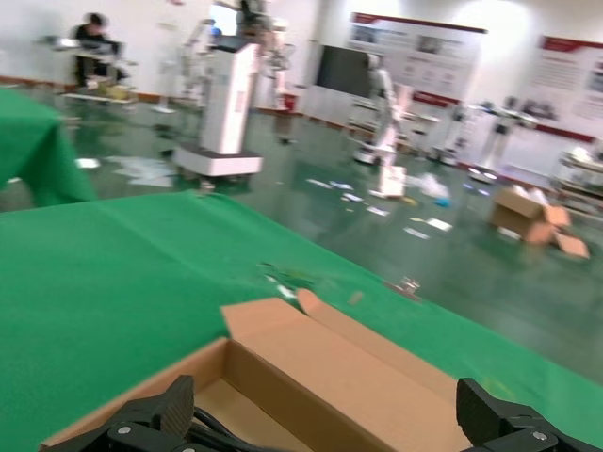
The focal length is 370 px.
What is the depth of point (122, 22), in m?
4.952
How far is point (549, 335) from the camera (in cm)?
224.6
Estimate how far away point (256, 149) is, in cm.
485.4
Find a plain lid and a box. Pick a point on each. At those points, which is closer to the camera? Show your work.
Plain lid: at (394, 409), depth ≈ 37.9 cm
Box: at (534, 220), depth ≈ 357.6 cm
Comparison: 37.9 < 357.6
Answer: plain lid
